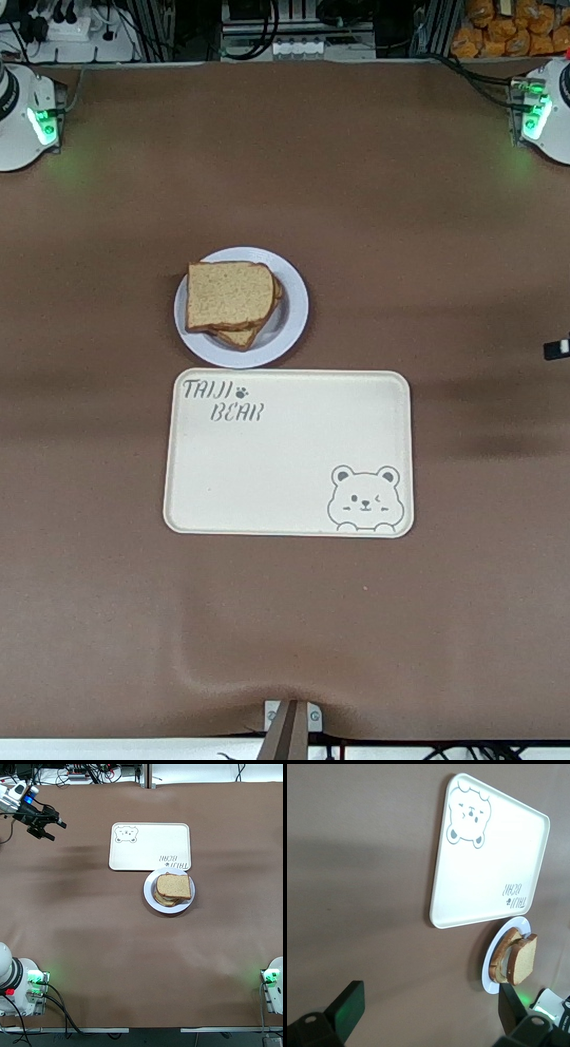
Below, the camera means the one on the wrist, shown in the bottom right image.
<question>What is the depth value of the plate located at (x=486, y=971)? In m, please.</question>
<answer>0.540 m</answer>
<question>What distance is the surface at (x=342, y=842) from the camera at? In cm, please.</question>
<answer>29.2 cm</answer>
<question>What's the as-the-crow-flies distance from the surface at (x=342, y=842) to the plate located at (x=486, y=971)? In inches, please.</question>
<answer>16.7 in</answer>
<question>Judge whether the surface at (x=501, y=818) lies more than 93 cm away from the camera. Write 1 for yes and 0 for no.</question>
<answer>0</answer>
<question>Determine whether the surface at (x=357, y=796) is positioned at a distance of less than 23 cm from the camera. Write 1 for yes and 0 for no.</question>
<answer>0</answer>
